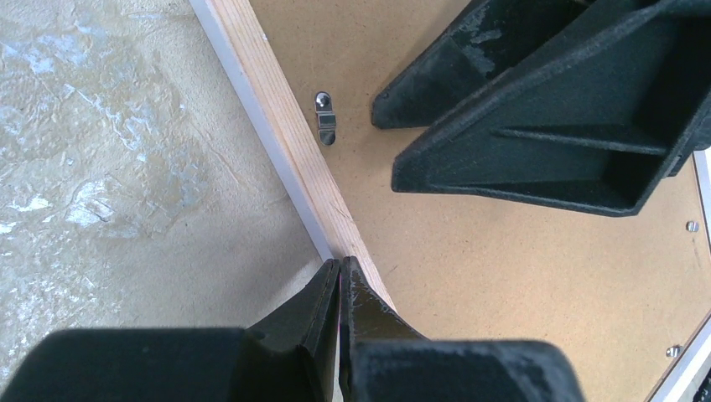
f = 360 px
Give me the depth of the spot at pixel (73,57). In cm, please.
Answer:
around 12.2 centimetres
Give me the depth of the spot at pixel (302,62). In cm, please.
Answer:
around 14.9 centimetres
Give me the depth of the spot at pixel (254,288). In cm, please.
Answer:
around 15.4 centimetres
